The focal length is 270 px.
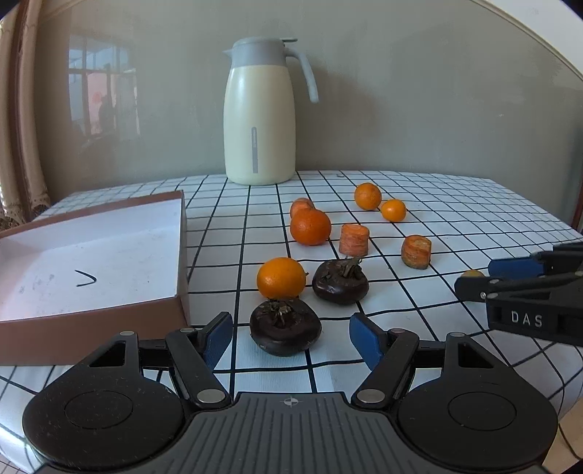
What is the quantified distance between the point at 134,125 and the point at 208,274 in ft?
1.604

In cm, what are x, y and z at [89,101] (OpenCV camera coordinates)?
(-48.6, -36.3, 44.4)

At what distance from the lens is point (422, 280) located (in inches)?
9.24

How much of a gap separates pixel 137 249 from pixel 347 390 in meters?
0.263

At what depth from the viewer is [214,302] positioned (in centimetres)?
21.3

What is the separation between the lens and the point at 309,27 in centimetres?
43.7

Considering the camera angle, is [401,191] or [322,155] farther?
[322,155]

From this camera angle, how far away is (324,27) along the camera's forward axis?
1.439 ft

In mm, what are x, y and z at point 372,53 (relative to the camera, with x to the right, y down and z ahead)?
(182, -446, 473)

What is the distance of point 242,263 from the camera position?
264 millimetres

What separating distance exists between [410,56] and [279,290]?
0.635 m

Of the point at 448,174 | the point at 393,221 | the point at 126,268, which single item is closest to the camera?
the point at 126,268

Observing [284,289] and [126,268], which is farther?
[126,268]

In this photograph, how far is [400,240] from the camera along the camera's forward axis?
0.302 meters

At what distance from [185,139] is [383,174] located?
0.448 meters

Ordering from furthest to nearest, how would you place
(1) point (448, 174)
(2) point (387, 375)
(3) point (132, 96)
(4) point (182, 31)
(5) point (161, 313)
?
(1) point (448, 174)
(3) point (132, 96)
(4) point (182, 31)
(5) point (161, 313)
(2) point (387, 375)

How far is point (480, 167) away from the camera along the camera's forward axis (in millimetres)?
626

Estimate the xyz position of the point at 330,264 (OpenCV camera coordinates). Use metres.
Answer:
(0.031, 0.010, 0.217)

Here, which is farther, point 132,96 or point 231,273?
point 132,96

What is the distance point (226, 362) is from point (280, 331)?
4.2 centimetres

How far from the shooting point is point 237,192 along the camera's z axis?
45.0cm

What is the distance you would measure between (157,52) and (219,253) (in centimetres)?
51.3

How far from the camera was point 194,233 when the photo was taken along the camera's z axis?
320 millimetres
